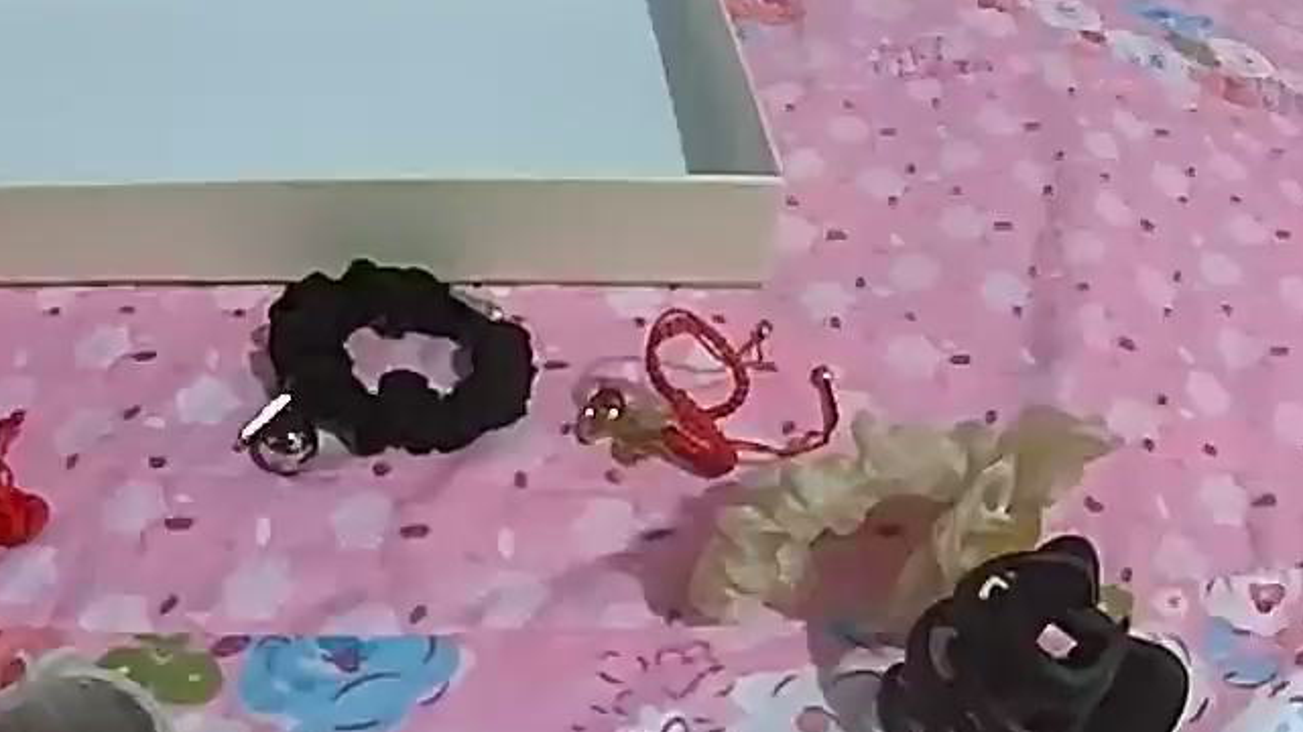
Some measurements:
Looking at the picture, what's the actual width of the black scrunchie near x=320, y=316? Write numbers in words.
six centimetres
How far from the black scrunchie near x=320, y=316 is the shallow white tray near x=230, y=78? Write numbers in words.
sixteen centimetres
